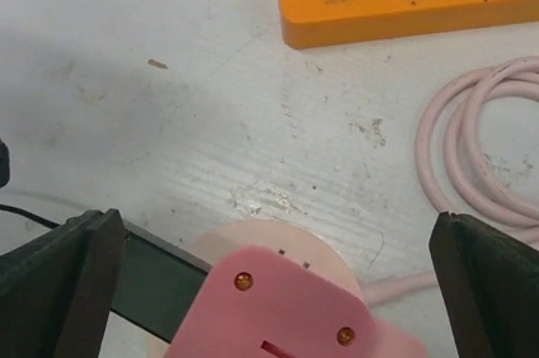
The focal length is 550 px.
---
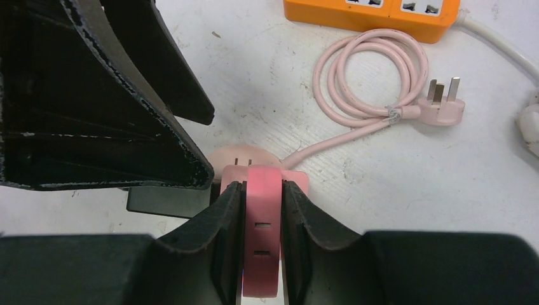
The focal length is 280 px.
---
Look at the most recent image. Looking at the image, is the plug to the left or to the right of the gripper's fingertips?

right

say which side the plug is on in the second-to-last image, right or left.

left

